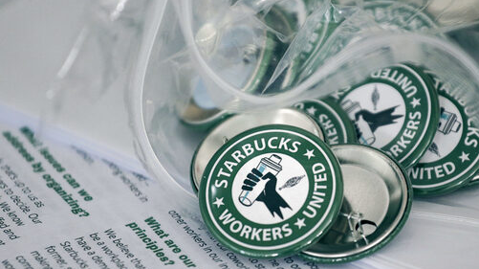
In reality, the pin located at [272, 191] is 0.032 meters wide.
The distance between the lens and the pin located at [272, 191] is 0.222 meters.
